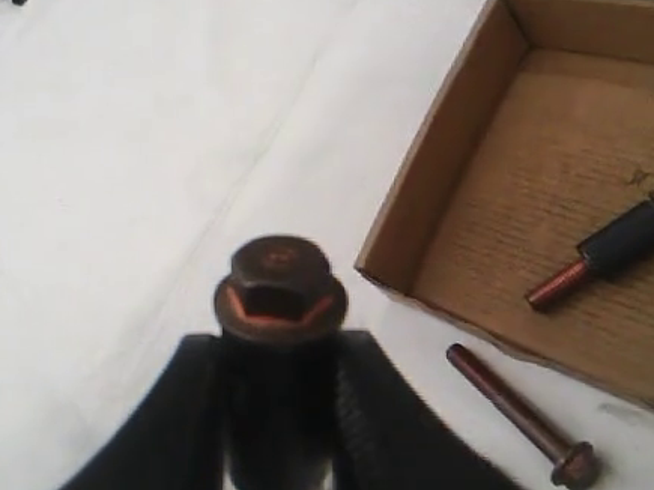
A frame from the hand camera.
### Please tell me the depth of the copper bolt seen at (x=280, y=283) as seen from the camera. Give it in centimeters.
10.6 centimeters

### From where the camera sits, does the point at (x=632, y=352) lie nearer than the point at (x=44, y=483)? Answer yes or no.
yes

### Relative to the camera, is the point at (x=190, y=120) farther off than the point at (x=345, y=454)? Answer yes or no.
yes

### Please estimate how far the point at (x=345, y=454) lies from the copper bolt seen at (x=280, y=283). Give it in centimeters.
2.5 centimeters

